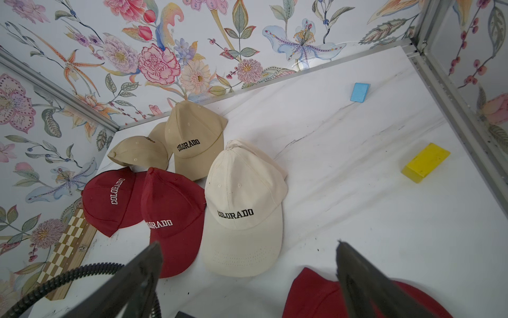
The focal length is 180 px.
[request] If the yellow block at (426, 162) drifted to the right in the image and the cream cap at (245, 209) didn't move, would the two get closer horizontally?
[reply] no
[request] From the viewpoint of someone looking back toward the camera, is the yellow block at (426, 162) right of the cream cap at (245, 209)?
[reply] no
